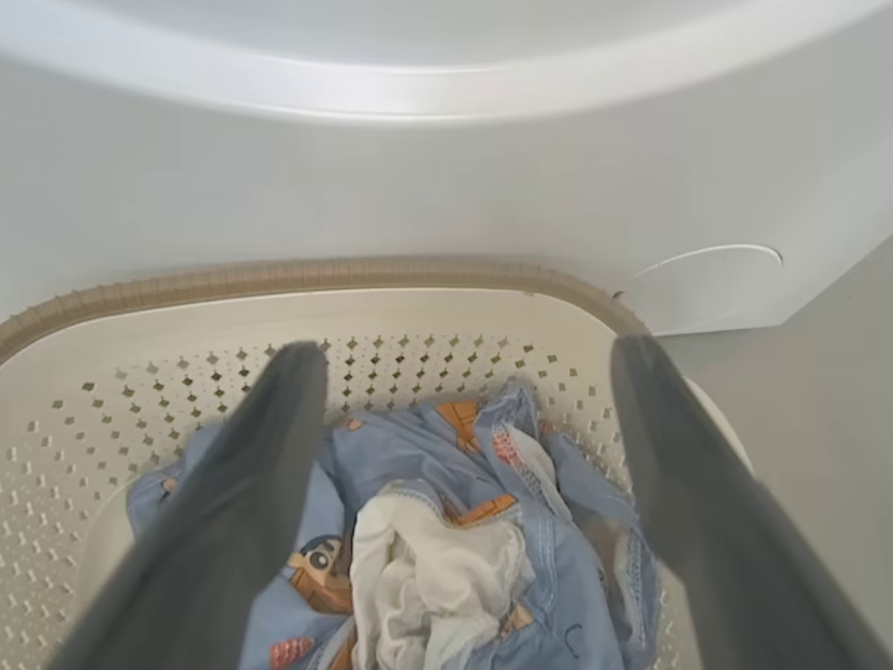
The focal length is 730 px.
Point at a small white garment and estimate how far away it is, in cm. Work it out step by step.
Location: (438, 572)
Opposite edges: (353, 601), (505, 618)
Size in pixels = sqrt((505 - 353)^2 + (618 - 601)^2) = 153 px
True size: about 6.0 cm
Depth = focal length * true size / size in pixels = 730 * 6.0 / 153 = 28.6 cm
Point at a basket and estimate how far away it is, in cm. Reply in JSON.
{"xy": [72, 398], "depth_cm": 28.3}
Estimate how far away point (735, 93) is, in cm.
27.0
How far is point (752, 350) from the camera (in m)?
0.502
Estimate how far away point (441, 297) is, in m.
0.326
